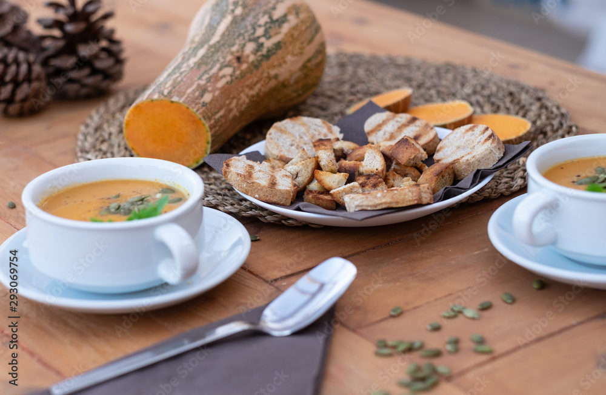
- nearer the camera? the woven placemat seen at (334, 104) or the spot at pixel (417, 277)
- That would be the spot at pixel (417, 277).
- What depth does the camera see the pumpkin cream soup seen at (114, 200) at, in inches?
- Roughly 22.1 inches.
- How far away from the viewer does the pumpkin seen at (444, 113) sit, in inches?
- About 31.5 inches from the camera.
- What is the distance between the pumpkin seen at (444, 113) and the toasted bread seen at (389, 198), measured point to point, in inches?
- About 9.3 inches.
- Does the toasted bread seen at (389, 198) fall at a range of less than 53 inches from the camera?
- yes
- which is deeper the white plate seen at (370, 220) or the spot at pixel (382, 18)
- The spot at pixel (382, 18) is farther.
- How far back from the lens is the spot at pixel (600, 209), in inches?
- Looks like 20.8 inches.
